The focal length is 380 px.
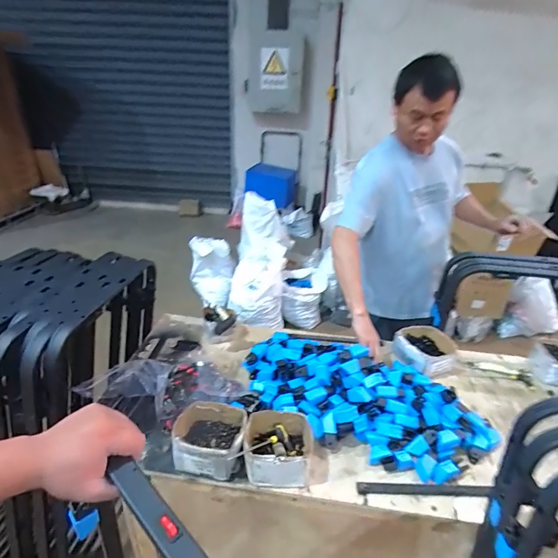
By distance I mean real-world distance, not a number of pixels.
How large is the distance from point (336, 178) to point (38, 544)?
8.466 ft

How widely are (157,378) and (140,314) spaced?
342 mm

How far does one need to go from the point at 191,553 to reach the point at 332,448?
1.946ft

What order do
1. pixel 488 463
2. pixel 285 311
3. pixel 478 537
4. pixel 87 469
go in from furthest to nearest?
pixel 285 311
pixel 488 463
pixel 478 537
pixel 87 469

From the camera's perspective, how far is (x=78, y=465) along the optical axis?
0.43m

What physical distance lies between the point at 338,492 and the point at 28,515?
1.11m

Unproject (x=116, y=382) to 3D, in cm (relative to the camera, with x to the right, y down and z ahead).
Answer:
(-45.6, 29.1, 107.4)

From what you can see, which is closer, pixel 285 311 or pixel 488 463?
pixel 488 463

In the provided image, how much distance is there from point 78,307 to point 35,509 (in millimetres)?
850

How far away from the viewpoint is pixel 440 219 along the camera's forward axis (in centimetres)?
136.3

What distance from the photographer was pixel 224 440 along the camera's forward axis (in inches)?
36.54

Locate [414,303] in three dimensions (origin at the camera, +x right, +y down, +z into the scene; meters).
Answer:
(0.530, 0.094, 1.501)

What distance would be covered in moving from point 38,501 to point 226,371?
811 millimetres

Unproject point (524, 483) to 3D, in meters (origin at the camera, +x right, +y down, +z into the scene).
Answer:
(0.411, 0.343, 0.640)

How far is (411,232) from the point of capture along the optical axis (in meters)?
1.36

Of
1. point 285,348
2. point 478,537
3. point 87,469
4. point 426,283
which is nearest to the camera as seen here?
point 87,469

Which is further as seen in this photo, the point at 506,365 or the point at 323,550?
the point at 506,365

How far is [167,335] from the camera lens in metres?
1.34

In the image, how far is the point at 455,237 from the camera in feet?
7.13

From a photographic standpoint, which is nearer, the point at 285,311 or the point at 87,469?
the point at 87,469

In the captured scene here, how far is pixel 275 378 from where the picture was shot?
1.09 m

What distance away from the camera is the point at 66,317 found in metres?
0.90

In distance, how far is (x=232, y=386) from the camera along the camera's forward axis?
1062 mm
